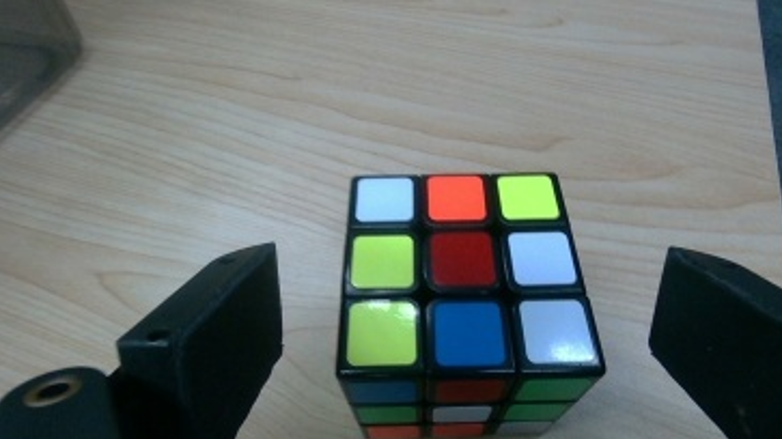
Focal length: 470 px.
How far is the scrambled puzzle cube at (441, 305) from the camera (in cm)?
10.2
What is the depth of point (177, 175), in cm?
20.2
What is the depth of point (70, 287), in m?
0.171
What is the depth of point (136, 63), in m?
0.246
